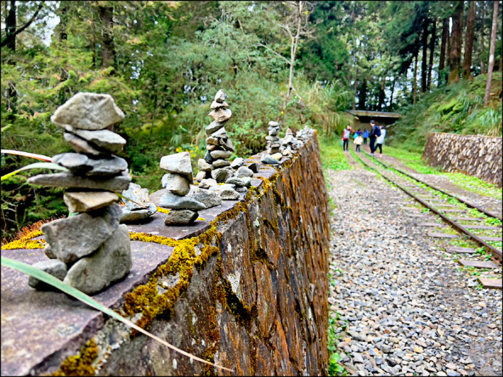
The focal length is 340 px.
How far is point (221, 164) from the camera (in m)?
3.05
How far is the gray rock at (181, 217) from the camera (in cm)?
164.0
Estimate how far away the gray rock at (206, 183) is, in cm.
267.4
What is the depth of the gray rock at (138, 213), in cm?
170.7
